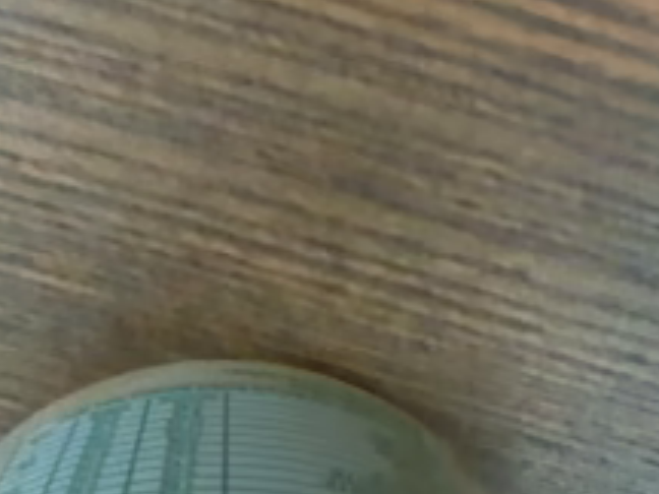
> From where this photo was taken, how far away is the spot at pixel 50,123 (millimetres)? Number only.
99
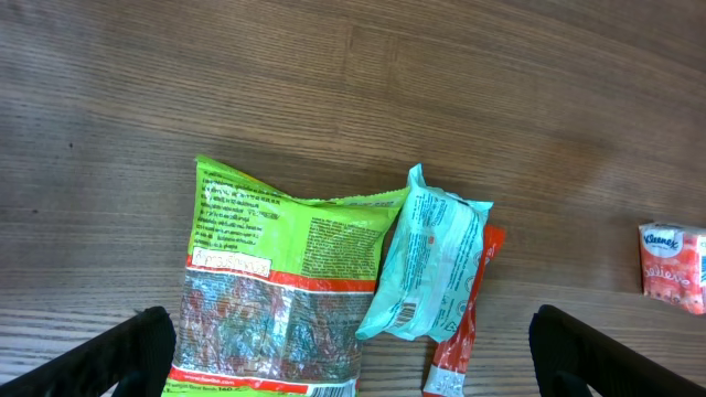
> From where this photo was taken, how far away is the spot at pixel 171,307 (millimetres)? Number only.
240
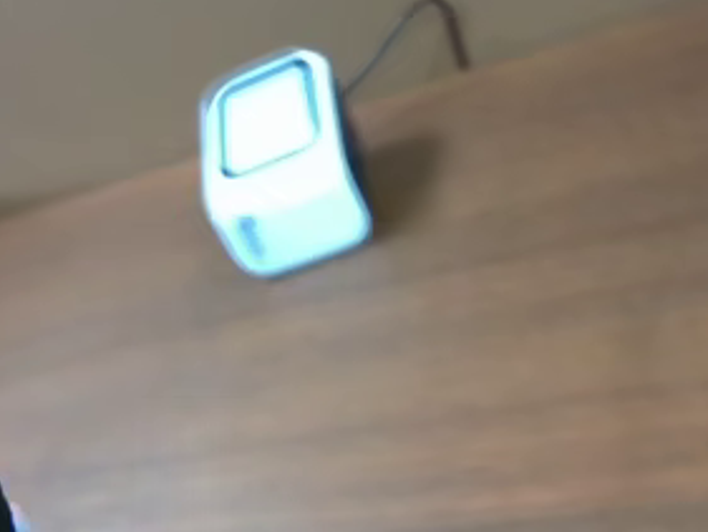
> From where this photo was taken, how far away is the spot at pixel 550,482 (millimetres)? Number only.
325
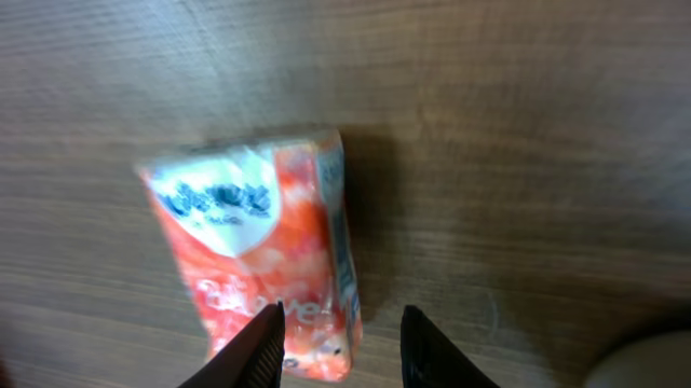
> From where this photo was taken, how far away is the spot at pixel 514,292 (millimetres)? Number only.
109
